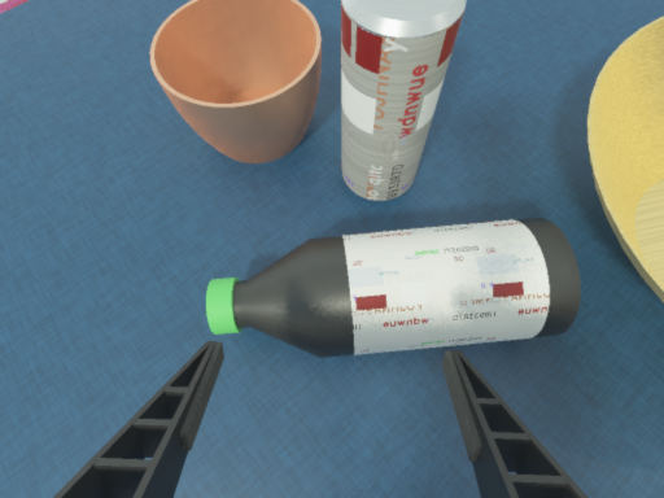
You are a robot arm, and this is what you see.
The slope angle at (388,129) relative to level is 90 deg.
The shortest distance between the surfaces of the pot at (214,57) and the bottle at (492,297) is 7.8 centimetres.
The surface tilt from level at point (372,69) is 90 deg.
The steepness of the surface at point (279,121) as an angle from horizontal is 84 deg.
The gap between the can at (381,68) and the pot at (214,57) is 2.4 centimetres.
